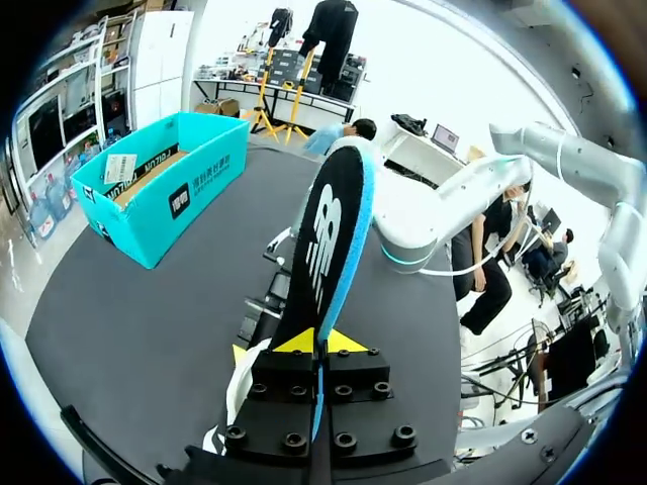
**How far from the camera would you say the shoebox at x=162, y=191 is (centimetres)? Just the number.**
27.7

**How far from the camera would you say point x=471, y=261 is (centimetres)? Just the number.**
103.0

**How far from the camera would you say point x=470, y=212 is (centimetres)? Just the number.**
32.5

**How far from the camera would you say point x=361, y=265 is (centimetres)? Just the number.**
47.0

**How far from the camera would you say point x=476, y=344 is (centimetres)? Just the number.**
131.7

